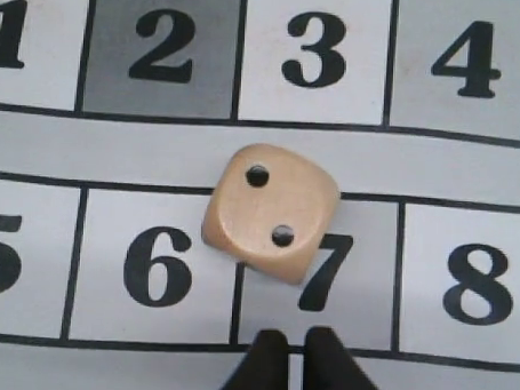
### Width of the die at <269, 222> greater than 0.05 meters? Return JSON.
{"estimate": false}

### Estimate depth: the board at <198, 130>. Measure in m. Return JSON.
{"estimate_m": 0.167}

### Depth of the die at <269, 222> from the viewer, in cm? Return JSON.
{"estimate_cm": 13.4}

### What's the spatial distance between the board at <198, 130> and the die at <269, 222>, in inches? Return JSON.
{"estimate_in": 1.9}

